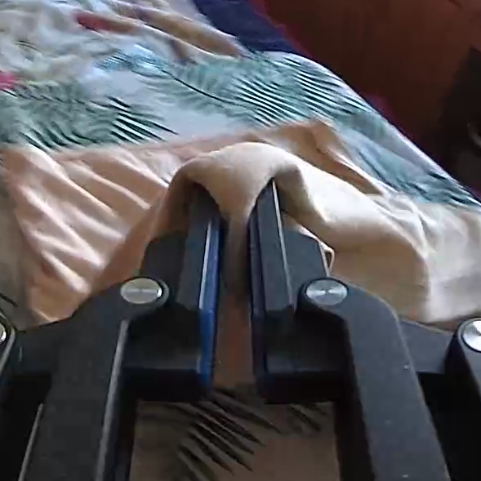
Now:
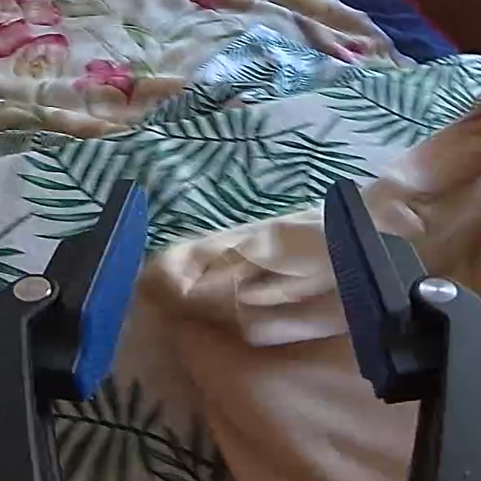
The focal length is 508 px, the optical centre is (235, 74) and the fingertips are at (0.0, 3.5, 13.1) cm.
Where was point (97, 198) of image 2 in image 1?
out of view
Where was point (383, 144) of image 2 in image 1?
[177, 108]
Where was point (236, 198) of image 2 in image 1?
[56, 135]
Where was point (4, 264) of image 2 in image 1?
out of view
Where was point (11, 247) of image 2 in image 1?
out of view
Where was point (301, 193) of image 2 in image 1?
[105, 135]
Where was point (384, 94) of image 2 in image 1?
[188, 75]
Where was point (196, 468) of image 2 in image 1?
[2, 304]
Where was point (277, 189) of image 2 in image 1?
[87, 131]
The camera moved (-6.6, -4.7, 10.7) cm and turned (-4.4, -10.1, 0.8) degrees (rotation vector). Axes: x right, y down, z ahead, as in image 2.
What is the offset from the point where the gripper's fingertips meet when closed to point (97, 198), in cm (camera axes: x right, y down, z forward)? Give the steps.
Same point in image 1: out of view, so can't triangulate
Depth by eye ≈ 25.4 cm
Right of the camera ≈ -7.2 cm
Down from the camera ≈ 6.5 cm
From the fingertips = (right, down, depth) - fingertips = (-7.2, 6.5, 25.4) - (0.0, 3.5, 13.1) = (-7.2, 3.0, 12.3) cm
Between the fingers? no
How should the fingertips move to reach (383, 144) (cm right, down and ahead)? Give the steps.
Same point in image 1: (177, 108)
Lens distortion: small
Without the rotation = (177, 108) rotated by (4.4, 10.1, -0.8) degrees = (267, 69)
Shift in x = 267 - 383 = -116 px
Pixels from centre = 267 - 235 = 32 px
Depth = (focal length * move right - pixels from centre * move ahead) / shift = (508 * (-6.6) - 32 * 10.7) / (-116) = (-3352.8 - 342.4) / (-116) = -3695.2 / (-116) = 31.9 cm
Right of the camera ≈ 9.6 cm
Down from the camera ≈ 4.5 cm
From the fingertips = (right, down, depth) - fingertips = (9.6, 4.5, 31.9) - (0.0, 3.5, 13.1) = (9.6, 1.0, 18.8) cm
Between the fingers? no
